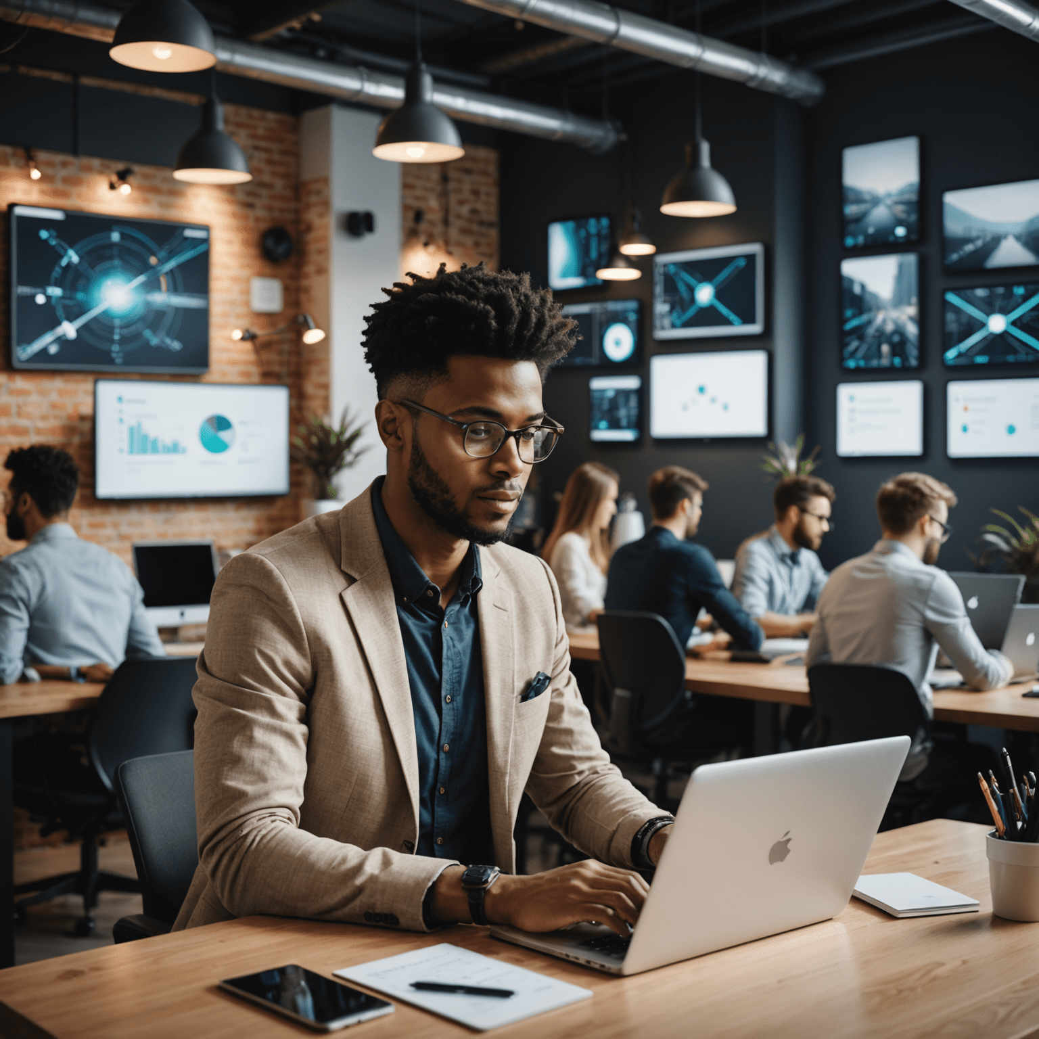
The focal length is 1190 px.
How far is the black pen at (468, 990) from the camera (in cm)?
125.4
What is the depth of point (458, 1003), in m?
1.276
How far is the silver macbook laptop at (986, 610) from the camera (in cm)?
429.3
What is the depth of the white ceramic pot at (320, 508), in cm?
678.1
